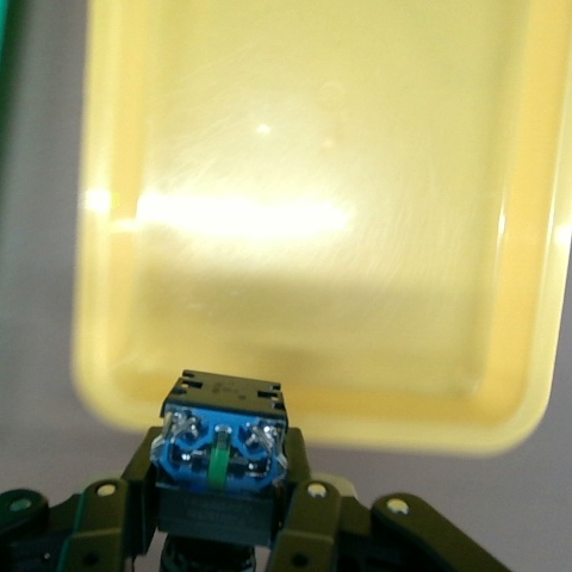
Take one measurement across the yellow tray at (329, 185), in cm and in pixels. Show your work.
Real size ~ 26.9 cm
Edge pixels: (80, 204), (570, 228)
Apparent size = sqrt((570 - 80)**2 + (228 - 204)**2) = 491 px
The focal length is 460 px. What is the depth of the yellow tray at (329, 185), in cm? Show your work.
Distance = focal length * real size / apparent size = 460 * 26.9 / 491 = 25.2 cm
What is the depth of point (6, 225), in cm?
27.3
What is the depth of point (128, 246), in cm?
26.8
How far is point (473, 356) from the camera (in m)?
0.28
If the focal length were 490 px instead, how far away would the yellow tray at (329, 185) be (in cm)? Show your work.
Distance = focal length * real size / apparent size = 490 * 26.9 / 491 = 26.8 cm
